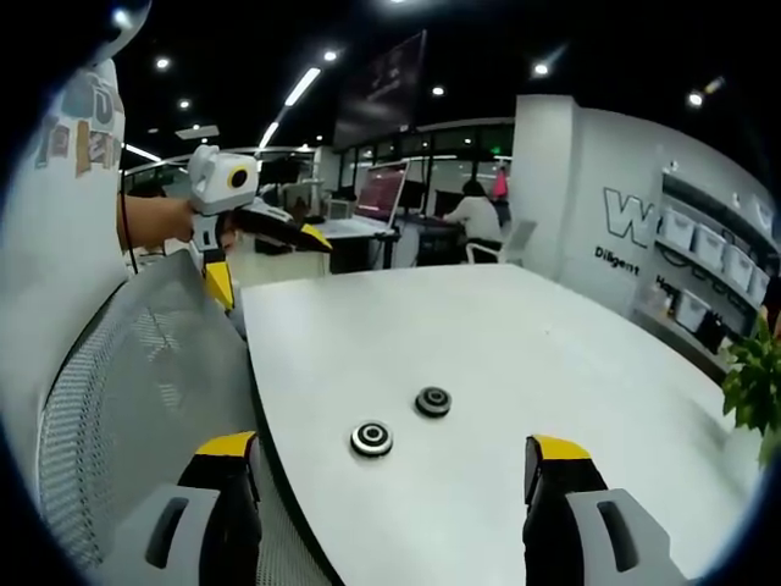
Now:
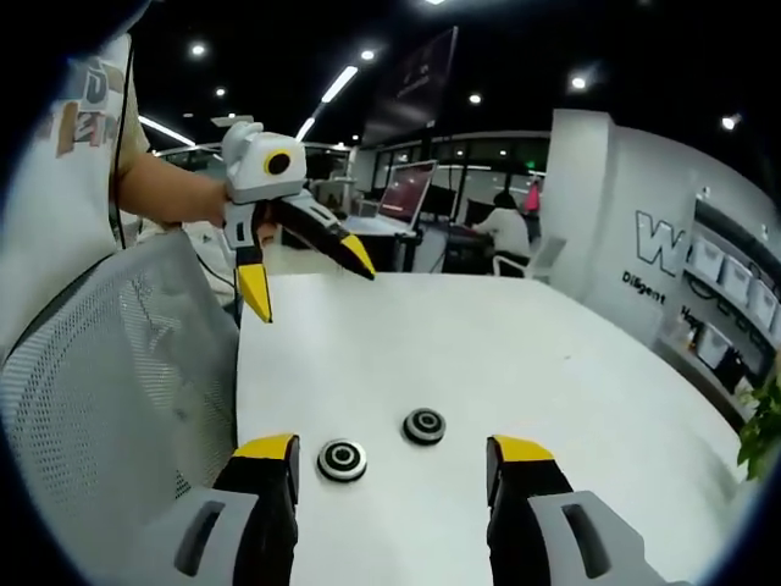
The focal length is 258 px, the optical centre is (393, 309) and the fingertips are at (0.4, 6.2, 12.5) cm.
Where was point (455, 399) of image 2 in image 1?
[455, 374]
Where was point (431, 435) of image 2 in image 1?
[440, 408]
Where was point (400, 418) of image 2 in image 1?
[412, 396]
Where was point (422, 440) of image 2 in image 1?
[433, 413]
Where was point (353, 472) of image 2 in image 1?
[383, 448]
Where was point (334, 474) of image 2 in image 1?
[367, 450]
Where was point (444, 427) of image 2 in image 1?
[450, 401]
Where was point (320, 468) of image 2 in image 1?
[353, 446]
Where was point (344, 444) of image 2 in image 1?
[373, 424]
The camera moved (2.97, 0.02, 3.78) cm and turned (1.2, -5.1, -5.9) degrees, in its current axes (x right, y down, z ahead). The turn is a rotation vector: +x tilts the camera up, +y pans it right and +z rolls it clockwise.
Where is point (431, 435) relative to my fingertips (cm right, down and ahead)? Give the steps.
Same point in image 1: (440, 408)
Lens distortion: small
With the camera's turn undone = (440, 408) rotated by (-1.2, 5.1, 5.9) degrees = (454, 422)
Disparity in x = 454 - 431 = 23 px
Pixels from centre = 454 - 393 = 61 px
Depth = (focal length * move right - pixels from centre * move ahead) / disparity = (258 * 2.97 - 61 * 3.78) / 23 = (766.26 - 230.58) / 23 = 535.68 / 23 = 23.3 cm
Right of the camera: about 3.7 cm
Down from the camera: about 12.5 cm
Offset = (right, down, depth) - fingertips = (3.7, 12.5, 23.3) - (0.4, 6.2, 12.5) = (3.3, 6.3, 10.8) cm
Between the fingers? no
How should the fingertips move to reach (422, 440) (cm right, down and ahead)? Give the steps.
Same point in image 1: (433, 413)
Lens distortion: small
With the camera's turn undone = (433, 413) rotated by (-1.2, 5.1, 5.9) degrees = (446, 426)
Disparity in x = 446 - 422 = 24 px
Pixels from centre = 446 - 393 = 53 px
Depth = (focal length * move right - pixels from centre * move ahead) / disparity = (258 * 2.97 - 53 * 3.78) / 24 = (766.26 - 200.34) / 24 = 565.92 / 24 = 23.6 cm
Right of the camera: about 2.9 cm
Down from the camera: about 13.2 cm
Offset = (right, down, depth) - fingertips = (2.9, 13.2, 23.6) - (0.4, 6.2, 12.5) = (2.5, 7.0, 11.1) cm
Between the fingers? no
